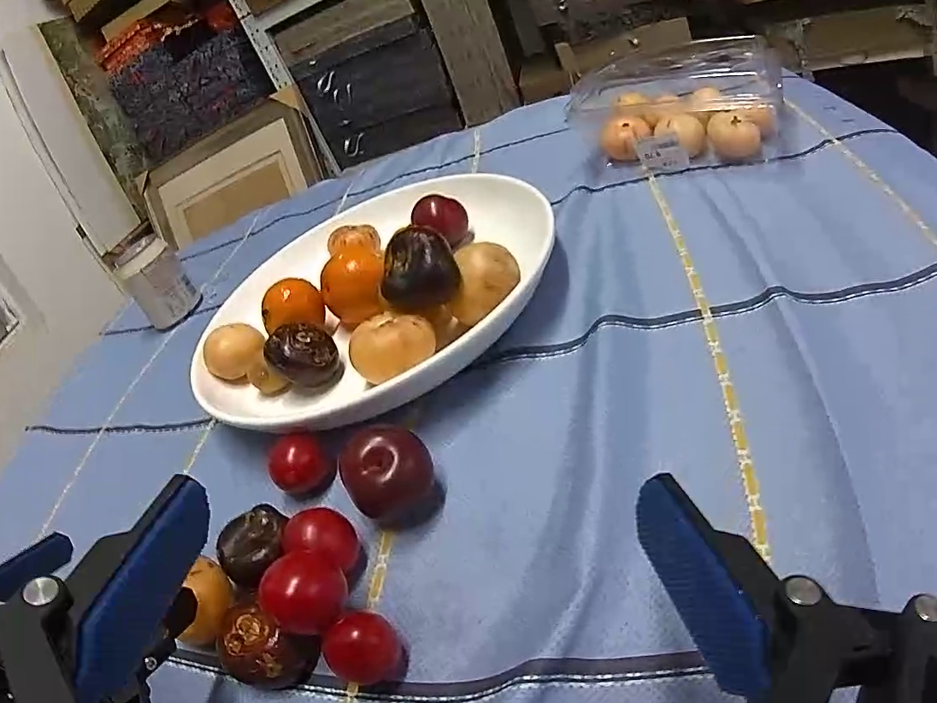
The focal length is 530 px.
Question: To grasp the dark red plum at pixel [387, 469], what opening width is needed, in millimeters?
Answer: roughly 37 mm

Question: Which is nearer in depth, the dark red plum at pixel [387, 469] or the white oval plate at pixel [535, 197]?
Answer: the dark red plum

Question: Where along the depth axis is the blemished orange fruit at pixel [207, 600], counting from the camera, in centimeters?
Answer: roughly 18.5 cm

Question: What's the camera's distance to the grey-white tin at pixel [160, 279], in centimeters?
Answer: roughly 49.4 cm

